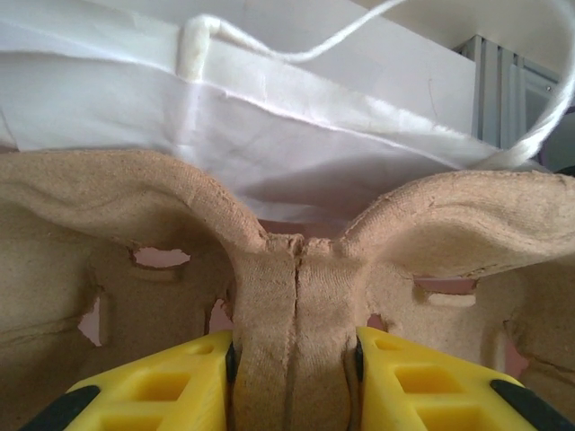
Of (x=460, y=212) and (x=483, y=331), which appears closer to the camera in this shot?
(x=460, y=212)

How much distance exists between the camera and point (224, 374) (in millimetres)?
74

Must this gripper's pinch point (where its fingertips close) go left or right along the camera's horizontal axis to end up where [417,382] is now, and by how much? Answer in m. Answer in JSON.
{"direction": "right", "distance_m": 0.025}

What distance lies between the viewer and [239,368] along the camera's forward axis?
0.241 feet

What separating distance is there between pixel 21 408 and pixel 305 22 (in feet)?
1.46

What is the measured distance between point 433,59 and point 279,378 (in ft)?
1.69

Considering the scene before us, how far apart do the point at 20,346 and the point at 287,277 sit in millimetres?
92

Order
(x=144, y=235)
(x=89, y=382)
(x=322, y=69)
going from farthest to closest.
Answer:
(x=322, y=69)
(x=144, y=235)
(x=89, y=382)

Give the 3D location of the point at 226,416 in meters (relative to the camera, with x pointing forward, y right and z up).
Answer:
(0.075, -0.013, -0.043)

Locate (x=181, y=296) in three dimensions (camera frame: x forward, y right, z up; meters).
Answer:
(0.109, -0.033, -0.025)

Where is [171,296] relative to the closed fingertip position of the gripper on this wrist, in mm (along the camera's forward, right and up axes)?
(16, -38, 9)

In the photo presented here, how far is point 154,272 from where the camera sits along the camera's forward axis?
109mm

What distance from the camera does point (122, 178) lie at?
0.08m

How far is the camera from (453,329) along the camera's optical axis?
0.11 meters

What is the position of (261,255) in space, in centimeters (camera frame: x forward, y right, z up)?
(7.5, -0.6, -0.9)

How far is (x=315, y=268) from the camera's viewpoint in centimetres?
7.4

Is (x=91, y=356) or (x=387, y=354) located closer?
(x=387, y=354)

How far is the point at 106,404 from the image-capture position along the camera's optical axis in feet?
0.19

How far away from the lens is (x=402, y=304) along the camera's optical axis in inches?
4.19

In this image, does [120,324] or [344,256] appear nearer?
[344,256]

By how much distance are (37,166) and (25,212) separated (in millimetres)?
22

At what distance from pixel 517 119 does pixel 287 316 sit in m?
0.55

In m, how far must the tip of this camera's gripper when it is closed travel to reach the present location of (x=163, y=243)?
0.05

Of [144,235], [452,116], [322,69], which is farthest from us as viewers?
[452,116]

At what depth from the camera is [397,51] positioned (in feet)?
1.51

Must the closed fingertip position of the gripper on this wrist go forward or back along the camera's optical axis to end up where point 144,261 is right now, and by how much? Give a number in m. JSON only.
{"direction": "forward", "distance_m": 0.019}
